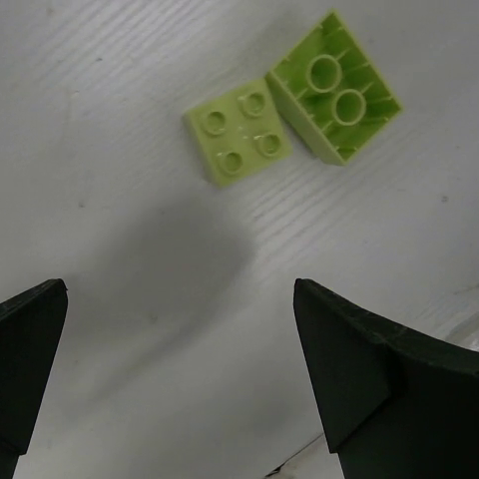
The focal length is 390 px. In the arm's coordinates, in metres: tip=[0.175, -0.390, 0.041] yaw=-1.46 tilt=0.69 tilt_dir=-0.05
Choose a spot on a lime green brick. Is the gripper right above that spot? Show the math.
Lime green brick: pixel (330, 94)
Going straight down, the gripper lands at: (171, 269)
Offset right in the picture ≈ 0.060 m
Offset up in the picture ≈ 0.072 m
Picture right, in the arm's axes = (cos(yaw), sin(yaw)) = (cos(-1.46), sin(-1.46)) = (0.111, -0.994)
Picture up, in the arm's axes = (-sin(yaw), cos(yaw)) = (0.994, 0.111)
Move = offset right × picture right + offset up × picture up = 0.060 × (0.111, -0.994) + 0.072 × (0.994, 0.111) = (0.078, -0.052) m
Goal = tip + move = (0.175, -0.390) + (0.078, -0.052) = (0.253, -0.442) m
Length of the move = √(0.078² + (-0.052)²) = 0.094 m
Lined up (within 0.02 m)? 0.094 ≥ 0.02, so no
